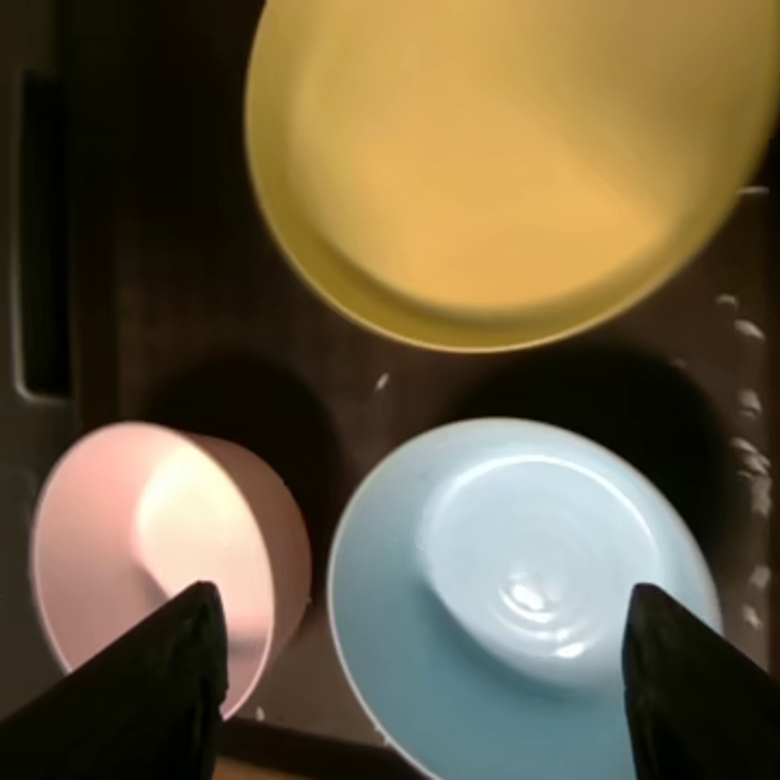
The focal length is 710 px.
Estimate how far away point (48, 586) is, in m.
0.29
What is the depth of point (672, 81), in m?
0.23
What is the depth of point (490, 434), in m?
0.23
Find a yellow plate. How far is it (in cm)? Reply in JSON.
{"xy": [627, 85], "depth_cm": 23.1}
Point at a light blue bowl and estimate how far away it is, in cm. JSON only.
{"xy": [505, 531], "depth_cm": 25.2}
